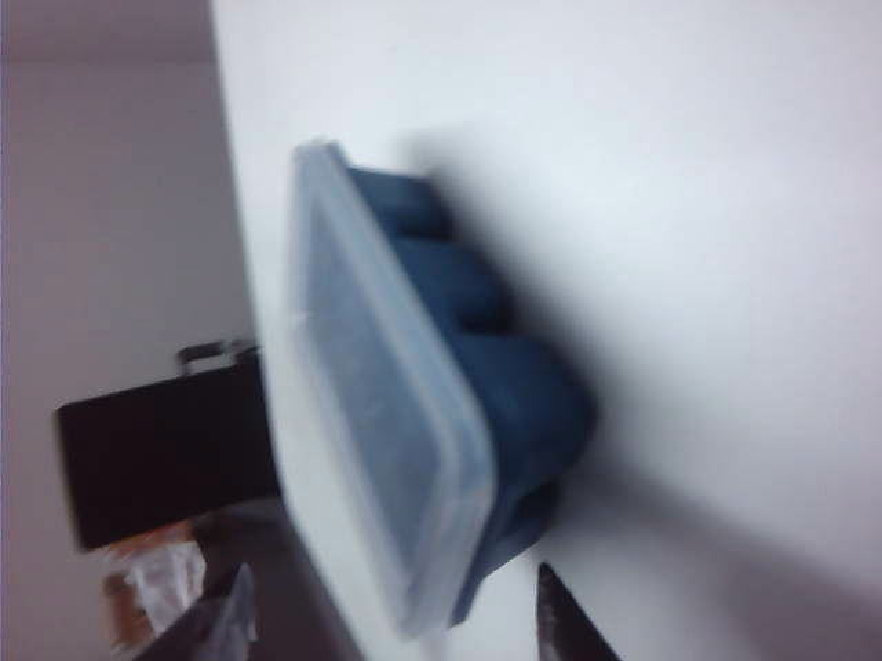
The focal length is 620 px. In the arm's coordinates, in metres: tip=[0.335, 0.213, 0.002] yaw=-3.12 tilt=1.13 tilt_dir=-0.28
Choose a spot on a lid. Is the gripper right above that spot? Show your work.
Lid: pixel (374, 413)
Where the gripper would land: (674, 492)
Gap right in the image ~ -0.061 m
Gap up in the image ~ -0.001 m
Image right, in the arm's axes = (cos(yaw), sin(yaw)) = (cos(-3.12), sin(-3.12)) = (-1.000, -0.022)
Image up, in the arm's axes = (-sin(yaw), cos(yaw)) = (0.022, -1.000)
Move = gap right * image right + gap up * image up = -0.061 * (-1.000, -0.022) + (-0.001) * (0.022, -1.000) = (0.061, 0.002) m
New position = tip + move = (0.335, 0.213) + (0.061, 0.002) = (0.396, 0.215) m
Distance to move = sqrt(0.061**2 + 0.002**2) = 0.061 m
Lined up (within 0.02 m)? 0.061 >= 0.02, so no
